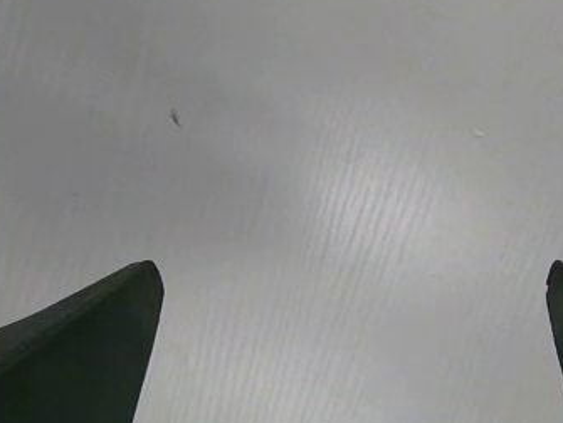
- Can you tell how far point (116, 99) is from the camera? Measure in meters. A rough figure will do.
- 0.27 m.
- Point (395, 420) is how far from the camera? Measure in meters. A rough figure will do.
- 0.31 m.
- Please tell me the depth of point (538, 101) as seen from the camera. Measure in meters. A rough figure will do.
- 0.29 m.
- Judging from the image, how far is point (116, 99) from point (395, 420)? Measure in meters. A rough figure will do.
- 0.19 m.
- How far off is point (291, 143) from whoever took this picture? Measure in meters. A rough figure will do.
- 0.28 m.
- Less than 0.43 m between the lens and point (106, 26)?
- Yes.
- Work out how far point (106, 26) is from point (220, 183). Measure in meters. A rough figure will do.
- 0.08 m.
